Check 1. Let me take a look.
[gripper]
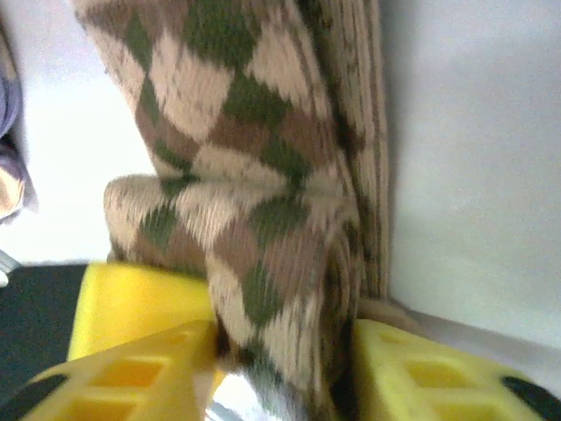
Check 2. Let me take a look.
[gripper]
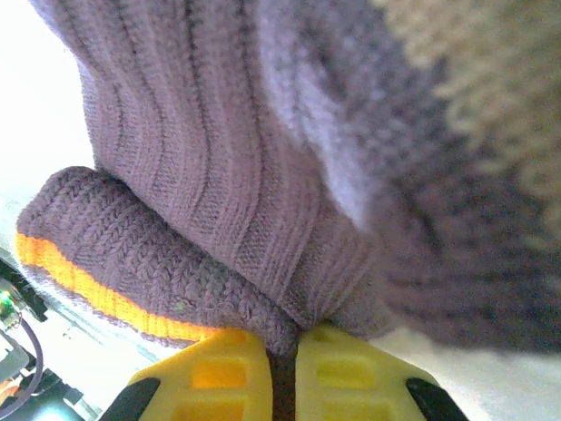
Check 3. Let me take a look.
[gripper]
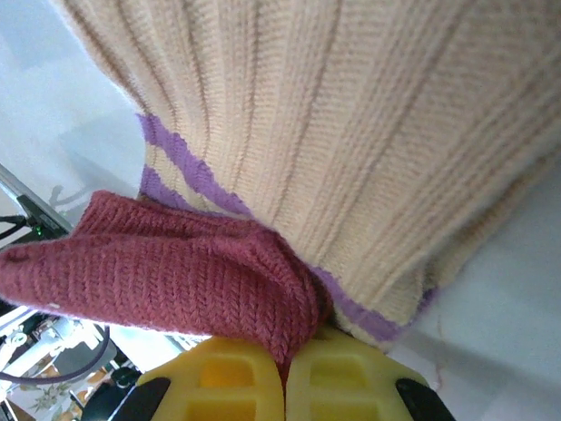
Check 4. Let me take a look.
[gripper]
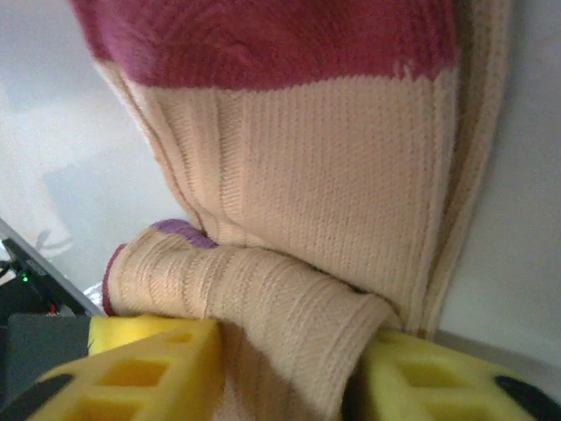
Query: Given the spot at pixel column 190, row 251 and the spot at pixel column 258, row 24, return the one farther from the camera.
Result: spot at pixel column 190, row 251
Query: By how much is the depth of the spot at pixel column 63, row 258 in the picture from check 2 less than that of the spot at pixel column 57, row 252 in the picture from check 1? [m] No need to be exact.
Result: 0.21
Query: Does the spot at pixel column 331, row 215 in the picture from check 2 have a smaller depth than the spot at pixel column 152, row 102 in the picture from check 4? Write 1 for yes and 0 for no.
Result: 1
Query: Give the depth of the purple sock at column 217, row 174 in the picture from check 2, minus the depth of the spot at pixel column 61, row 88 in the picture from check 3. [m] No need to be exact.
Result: -0.08
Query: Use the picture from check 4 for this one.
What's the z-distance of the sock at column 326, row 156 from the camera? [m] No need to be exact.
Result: 0.08
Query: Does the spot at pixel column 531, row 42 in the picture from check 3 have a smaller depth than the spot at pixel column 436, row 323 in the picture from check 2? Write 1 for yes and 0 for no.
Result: 1
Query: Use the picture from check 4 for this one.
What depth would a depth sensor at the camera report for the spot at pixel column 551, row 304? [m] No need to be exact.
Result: 0.07
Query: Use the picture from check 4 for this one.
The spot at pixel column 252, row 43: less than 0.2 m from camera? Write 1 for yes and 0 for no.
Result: 1
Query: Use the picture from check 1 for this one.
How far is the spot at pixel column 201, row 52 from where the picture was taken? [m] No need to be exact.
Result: 0.07
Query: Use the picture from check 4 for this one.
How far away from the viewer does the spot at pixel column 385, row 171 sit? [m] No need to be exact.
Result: 0.07
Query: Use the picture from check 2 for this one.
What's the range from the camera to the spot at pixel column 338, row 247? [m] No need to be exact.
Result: 0.06
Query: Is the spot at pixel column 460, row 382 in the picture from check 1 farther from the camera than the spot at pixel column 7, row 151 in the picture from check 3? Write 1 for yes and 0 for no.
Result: 0
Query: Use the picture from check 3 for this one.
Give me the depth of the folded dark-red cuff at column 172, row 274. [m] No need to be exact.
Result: 0.07
